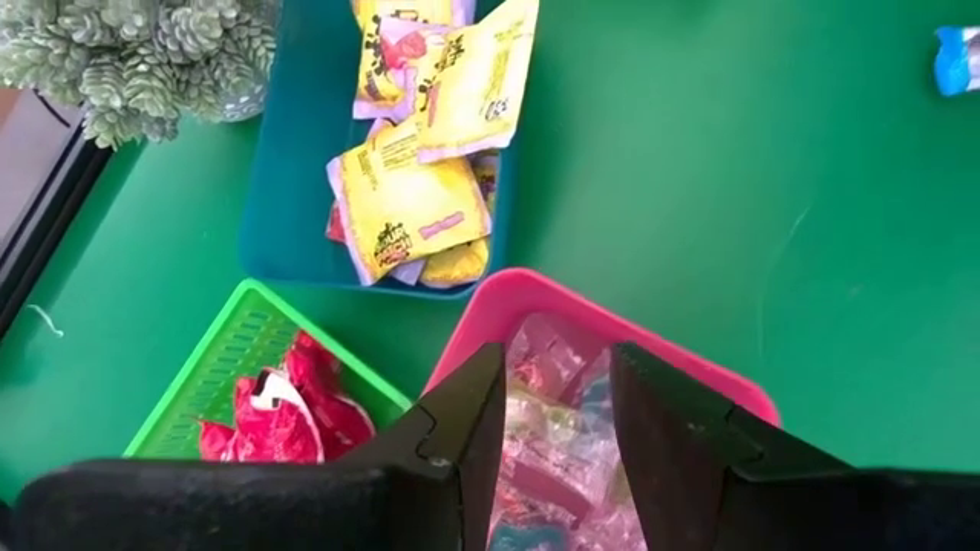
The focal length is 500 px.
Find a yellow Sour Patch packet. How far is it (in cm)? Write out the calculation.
Position in the image: (414, 207)
Edges: (341, 221), (468, 167)
Span in pixels = sqrt((468 - 341)**2 + (221 - 167)**2) = 138 px
Real span ~ 7.7 cm
Distance = focal length * real span / span in pixels = 500 * 7.7 / 138 = 27.9 cm
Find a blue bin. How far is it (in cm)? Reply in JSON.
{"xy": [311, 130], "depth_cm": 27.7}
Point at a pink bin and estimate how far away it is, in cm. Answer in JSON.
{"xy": [518, 293], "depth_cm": 21.9}
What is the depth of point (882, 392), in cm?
23.0
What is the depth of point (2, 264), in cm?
33.5
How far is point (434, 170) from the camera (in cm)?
26.2
